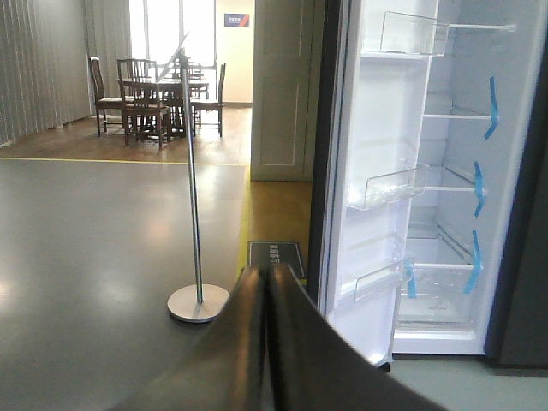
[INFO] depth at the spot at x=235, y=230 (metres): 2.74
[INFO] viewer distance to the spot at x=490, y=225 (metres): 1.47
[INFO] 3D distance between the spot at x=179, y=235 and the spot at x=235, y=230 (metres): 0.36
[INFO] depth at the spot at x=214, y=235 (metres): 2.65
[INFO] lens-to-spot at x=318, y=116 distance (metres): 1.09
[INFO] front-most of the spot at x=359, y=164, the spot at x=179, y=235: spot at x=359, y=164
